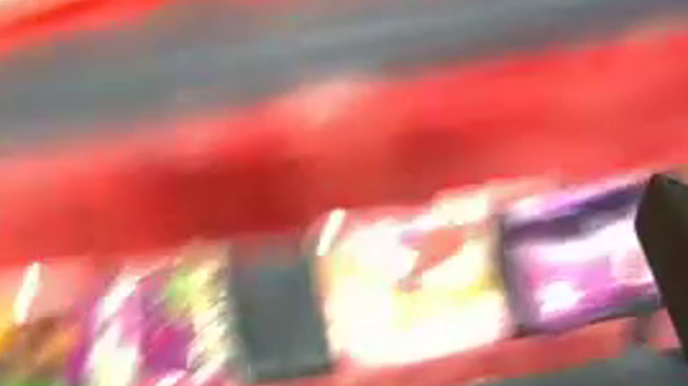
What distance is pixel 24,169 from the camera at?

Maybe 0.170m.

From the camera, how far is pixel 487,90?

Pixel 487,90 sits about 0.179m away.

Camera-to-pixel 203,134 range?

About 0.173m.

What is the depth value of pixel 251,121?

I'd estimate 0.174m.

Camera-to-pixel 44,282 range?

0.186m, roughly.

